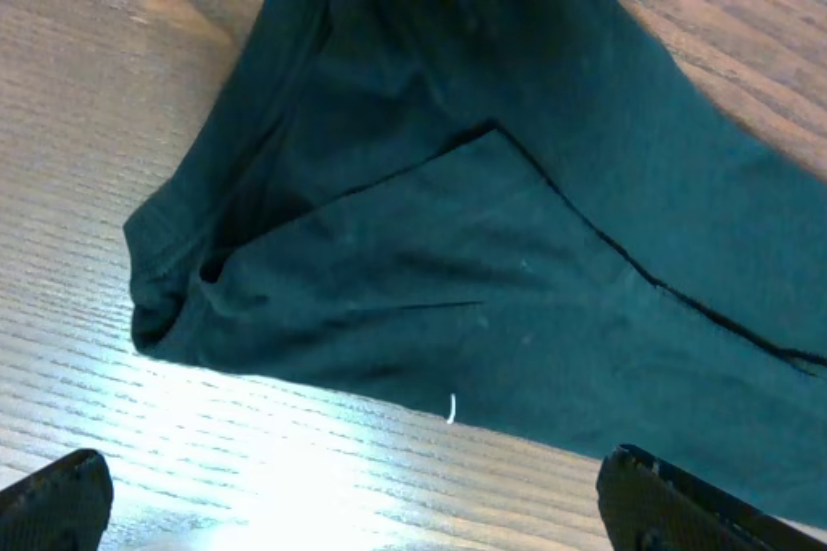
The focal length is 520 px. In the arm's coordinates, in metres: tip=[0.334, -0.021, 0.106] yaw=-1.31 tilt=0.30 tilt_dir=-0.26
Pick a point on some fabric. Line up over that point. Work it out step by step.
Fabric: pixel (469, 215)
Spot straight below the gripper: (310, 318)
Gap right in the picture ~ 0.062 m
Gap up in the picture ~ 0.040 m
Picture right, in the arm's axes = (cos(yaw), sin(yaw)) = (cos(-1.31), sin(-1.31)) = (0.258, -0.966)
Picture up, in the arm's axes = (-sin(yaw), cos(yaw)) = (0.966, 0.258)
Move = gap right * picture right + gap up * picture up = 0.062 * (0.258, -0.966) + 0.040 * (0.966, 0.258) = (0.055, -0.050) m
Goal = tip + move = (0.334, -0.021) + (0.055, -0.050) = (0.389, -0.071) m
Distance to move = sqrt(0.055**2 + (-0.050)**2) = 0.074 m
Lined up already (within 0.02 m)? 0.074 >= 0.02, so no
